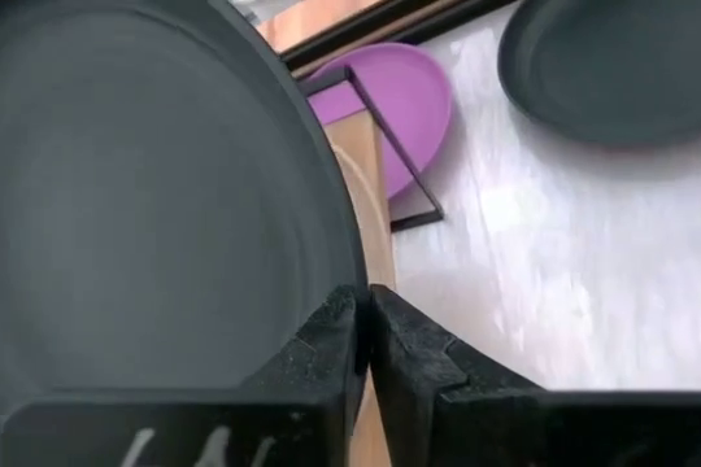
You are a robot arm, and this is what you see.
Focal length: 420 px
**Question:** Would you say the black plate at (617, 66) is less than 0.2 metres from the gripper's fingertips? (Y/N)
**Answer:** N

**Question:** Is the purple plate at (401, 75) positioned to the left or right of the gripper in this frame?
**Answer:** Right for the purple plate at (401, 75).

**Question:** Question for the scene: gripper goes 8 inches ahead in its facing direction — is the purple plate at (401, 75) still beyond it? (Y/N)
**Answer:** Y

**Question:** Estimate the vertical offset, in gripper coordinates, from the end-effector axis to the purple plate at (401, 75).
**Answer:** Shift 0.064 metres up.

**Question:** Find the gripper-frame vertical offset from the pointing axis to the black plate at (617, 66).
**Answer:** You'd move 0.069 metres up.

